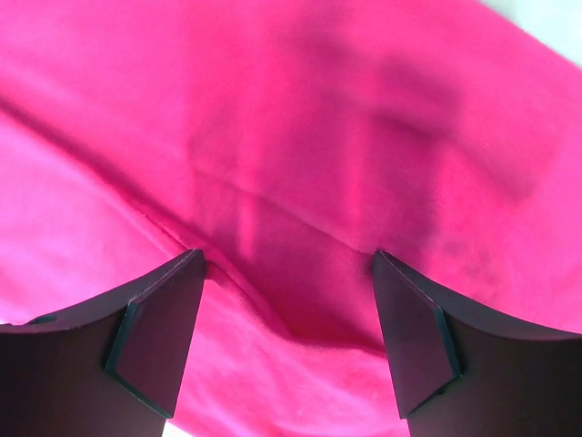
(1) How far is the red cloth at <289, 138> in front of your fingers, counting only the direction they point?
Solution: Approx. 0.026 m
(2) Does the extended centerline of the gripper come within 0.019 m of the red cloth at <289, 138>?
Solution: No
